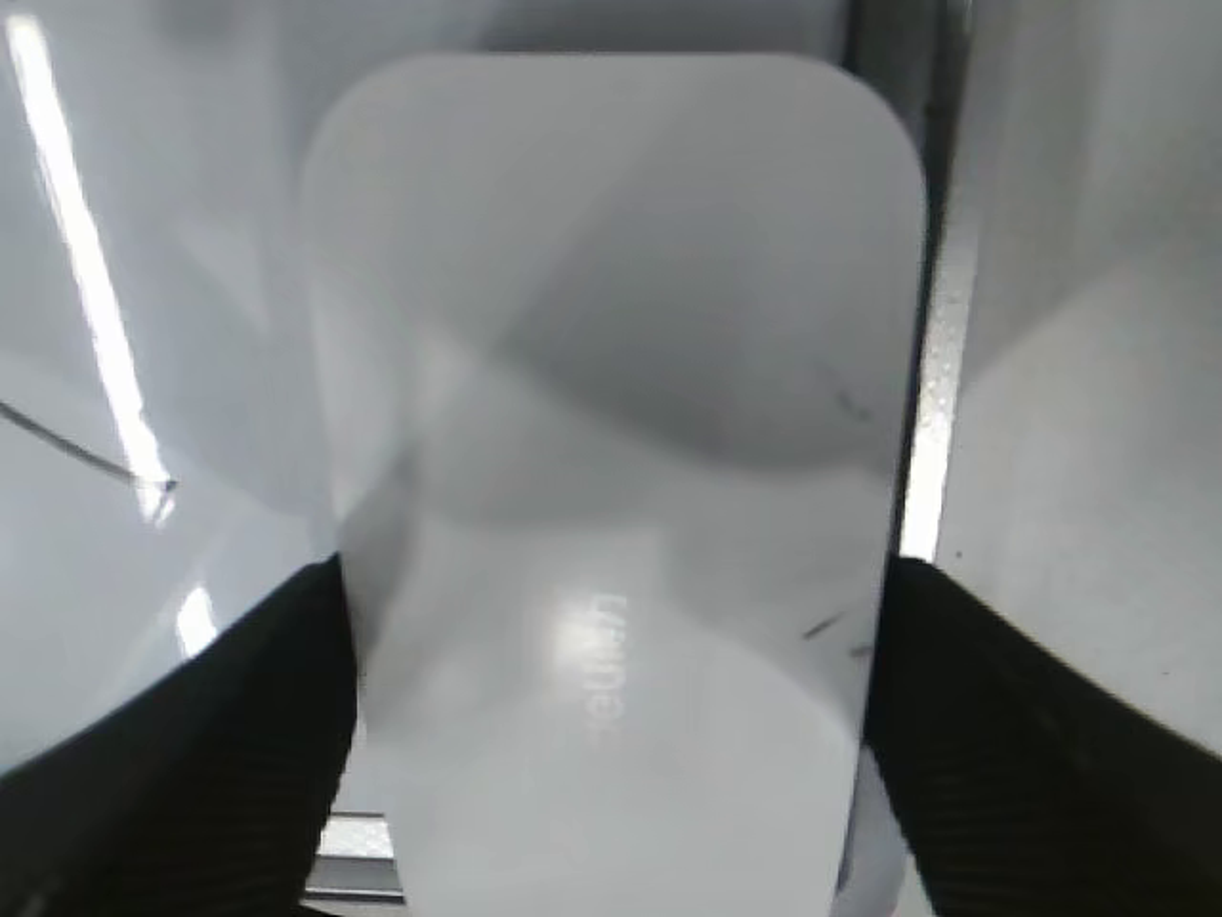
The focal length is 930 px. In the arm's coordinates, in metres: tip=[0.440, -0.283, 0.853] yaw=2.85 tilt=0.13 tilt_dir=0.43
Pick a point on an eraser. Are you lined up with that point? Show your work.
Eraser: at (611, 497)
Where the gripper would land: (606, 620)
Gap right in the picture ~ 0.001 m
Gap up in the picture ~ 0.027 m
Picture right, in the arm's axes = (cos(yaw), sin(yaw)) = (cos(2.85), sin(2.85)) = (-0.958, 0.287)
Picture up, in the arm's axes = (-sin(yaw), cos(yaw)) = (-0.287, -0.958)
Move = gap right * picture right + gap up * picture up = 0.001 * (-0.958, 0.287) + 0.027 * (-0.287, -0.958) = (-0.009, -0.026) m
New position = tip + move = (0.440, -0.283) + (-0.009, -0.026) = (0.431, -0.309) m
Distance to move = sqrt((-0.009)**2 + (-0.026)**2) = 0.028 m
Lined up (within 0.02 m)? 0.028 >= 0.02, so no
